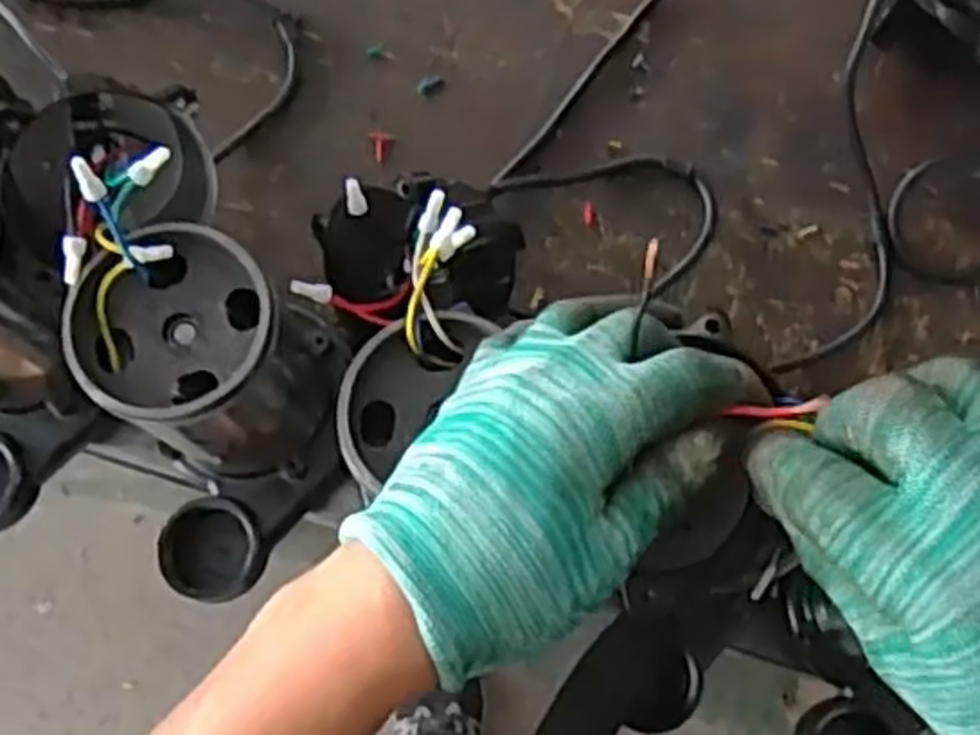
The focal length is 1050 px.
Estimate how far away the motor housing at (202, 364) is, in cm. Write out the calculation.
Endpoints: (84, 269), (322, 424)
Physical size ~ 14.4 cm
Apparent size = sqrt((322 - 84)**2 + (424 - 269)**2) = 284 px
Depth = focal length * physical size / apparent size = 1050 * 14.4 / 284 = 53.2 cm
